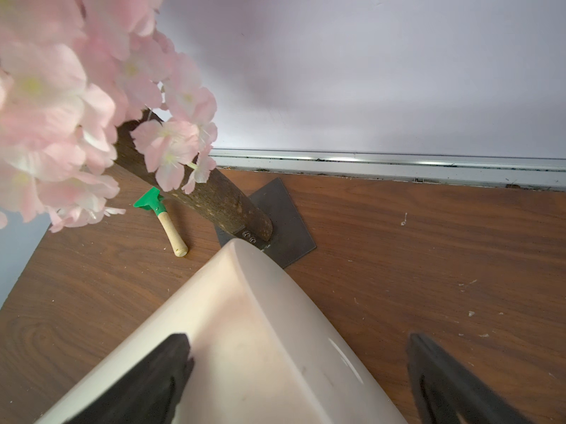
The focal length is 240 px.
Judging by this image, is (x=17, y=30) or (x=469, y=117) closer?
(x=17, y=30)

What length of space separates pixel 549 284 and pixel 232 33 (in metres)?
0.427

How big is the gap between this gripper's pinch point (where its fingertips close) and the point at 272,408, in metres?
0.022

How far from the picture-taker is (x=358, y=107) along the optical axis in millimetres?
306

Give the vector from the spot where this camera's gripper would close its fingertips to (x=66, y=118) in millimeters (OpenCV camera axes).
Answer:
(-88, -86, 1)

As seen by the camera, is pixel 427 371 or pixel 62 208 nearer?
pixel 427 371

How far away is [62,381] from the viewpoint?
0.405 m

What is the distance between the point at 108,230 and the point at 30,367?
0.256 m

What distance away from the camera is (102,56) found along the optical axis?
0.101 m

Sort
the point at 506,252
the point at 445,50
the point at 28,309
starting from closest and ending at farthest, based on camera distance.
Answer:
the point at 445,50 → the point at 506,252 → the point at 28,309

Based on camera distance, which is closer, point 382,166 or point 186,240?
point 382,166

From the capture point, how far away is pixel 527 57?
0.684ft

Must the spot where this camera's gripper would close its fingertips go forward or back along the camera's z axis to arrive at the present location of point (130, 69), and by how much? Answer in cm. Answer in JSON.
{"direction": "forward", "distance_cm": 2.3}

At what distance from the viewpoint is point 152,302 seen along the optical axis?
409 mm

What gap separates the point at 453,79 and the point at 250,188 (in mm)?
316

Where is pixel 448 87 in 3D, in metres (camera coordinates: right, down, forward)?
(0.176, -0.124, 0.252)

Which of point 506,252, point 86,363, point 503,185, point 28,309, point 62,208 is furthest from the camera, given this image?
point 28,309

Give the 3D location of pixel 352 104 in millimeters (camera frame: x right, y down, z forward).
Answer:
(90, -128, 304)

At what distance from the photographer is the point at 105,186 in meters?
0.145

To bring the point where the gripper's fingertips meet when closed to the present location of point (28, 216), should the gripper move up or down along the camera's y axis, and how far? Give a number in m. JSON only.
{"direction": "up", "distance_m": 0.049}

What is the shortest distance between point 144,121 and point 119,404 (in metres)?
0.138

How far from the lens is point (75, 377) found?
1.313 feet

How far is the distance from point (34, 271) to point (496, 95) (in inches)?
34.30

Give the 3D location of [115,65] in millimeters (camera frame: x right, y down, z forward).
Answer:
(-76, -62, 109)

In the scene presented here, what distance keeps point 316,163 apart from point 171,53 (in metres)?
0.299

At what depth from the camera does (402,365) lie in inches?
10.44

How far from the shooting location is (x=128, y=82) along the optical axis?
0.121 metres
